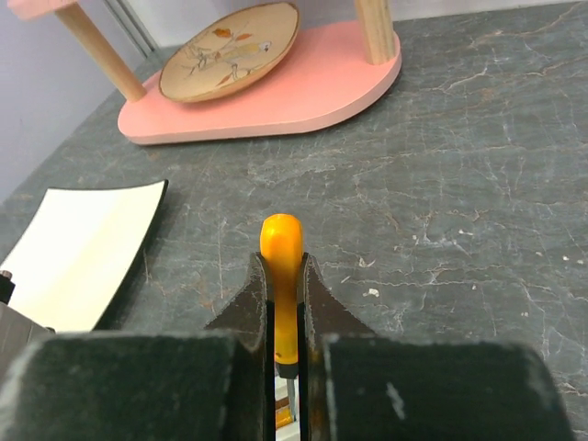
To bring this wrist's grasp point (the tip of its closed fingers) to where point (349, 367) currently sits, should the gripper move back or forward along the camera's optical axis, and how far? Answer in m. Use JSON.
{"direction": "back", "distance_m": 0.107}

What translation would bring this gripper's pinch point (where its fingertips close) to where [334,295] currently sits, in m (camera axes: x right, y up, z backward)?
(0.033, -0.035, -0.108)

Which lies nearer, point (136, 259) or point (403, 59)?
point (136, 259)

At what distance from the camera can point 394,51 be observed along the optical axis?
1.145 ft

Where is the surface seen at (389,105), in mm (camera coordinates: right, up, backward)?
(96, 115, -356)

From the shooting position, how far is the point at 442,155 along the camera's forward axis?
29.5 centimetres

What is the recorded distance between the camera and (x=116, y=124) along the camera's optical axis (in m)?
0.57

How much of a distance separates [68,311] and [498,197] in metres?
0.37

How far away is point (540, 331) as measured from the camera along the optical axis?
7.80 inches

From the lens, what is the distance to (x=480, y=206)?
256 mm

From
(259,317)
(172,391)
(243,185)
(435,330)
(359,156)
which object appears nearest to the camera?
(172,391)

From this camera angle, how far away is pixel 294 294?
0.452ft

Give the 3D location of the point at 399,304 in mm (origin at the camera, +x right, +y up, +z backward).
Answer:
(70, -55, -236)

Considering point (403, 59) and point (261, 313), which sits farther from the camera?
point (403, 59)

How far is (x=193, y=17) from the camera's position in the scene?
2.142 feet

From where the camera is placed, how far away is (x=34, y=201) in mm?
518

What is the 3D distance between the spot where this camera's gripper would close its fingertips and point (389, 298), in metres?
0.12

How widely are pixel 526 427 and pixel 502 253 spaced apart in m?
0.23

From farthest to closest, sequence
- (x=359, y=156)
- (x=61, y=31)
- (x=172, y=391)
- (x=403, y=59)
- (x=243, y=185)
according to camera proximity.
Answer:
(x=61, y=31) > (x=403, y=59) > (x=243, y=185) > (x=359, y=156) > (x=172, y=391)

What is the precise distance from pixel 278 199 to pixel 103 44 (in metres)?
0.34

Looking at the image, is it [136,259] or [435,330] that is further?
[136,259]

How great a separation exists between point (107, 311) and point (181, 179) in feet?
0.54

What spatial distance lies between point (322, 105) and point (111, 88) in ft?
1.82

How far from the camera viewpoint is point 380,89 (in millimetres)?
344

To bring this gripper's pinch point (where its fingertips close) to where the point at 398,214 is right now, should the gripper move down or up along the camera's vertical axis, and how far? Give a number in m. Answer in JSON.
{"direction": "up", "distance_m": 0.023}

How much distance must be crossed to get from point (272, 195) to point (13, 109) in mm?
544

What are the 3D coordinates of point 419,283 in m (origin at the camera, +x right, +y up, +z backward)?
(0.085, -0.042, -0.240)
